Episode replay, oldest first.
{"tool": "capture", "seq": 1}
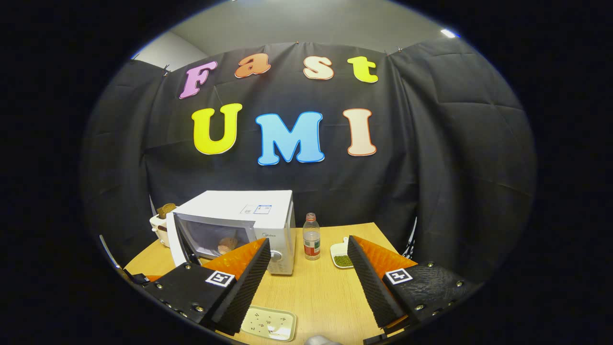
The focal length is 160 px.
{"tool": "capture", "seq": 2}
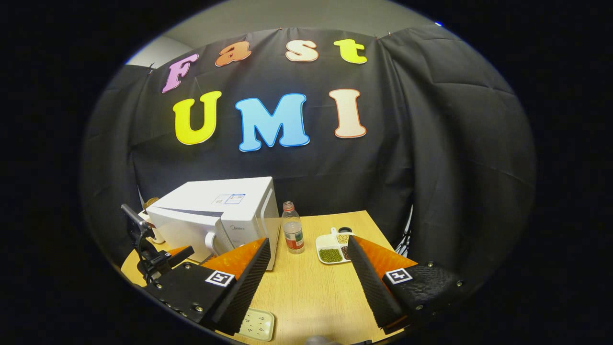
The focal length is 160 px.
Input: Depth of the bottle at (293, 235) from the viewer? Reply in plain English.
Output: Looks like 42.3 centimetres.
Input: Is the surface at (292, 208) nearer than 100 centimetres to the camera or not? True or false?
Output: True.
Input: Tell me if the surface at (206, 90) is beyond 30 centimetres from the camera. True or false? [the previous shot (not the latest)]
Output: True.
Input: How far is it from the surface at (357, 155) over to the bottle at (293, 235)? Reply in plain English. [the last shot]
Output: About 53.4 centimetres.
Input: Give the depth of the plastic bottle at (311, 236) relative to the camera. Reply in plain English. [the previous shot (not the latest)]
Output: The plastic bottle at (311, 236) sits about 46.1 centimetres away.
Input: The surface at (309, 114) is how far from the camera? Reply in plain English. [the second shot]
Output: Approximately 67.9 centimetres.
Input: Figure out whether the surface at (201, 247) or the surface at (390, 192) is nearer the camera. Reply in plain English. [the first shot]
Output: Going with the surface at (201, 247).
